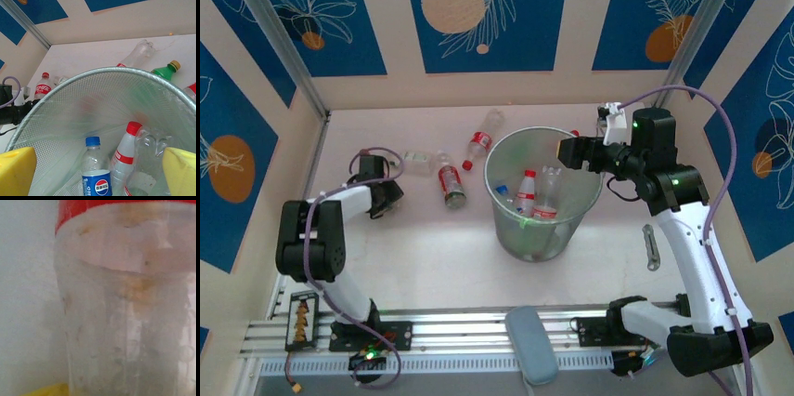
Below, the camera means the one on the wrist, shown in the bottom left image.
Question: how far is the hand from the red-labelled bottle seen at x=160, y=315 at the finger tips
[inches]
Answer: 1.6

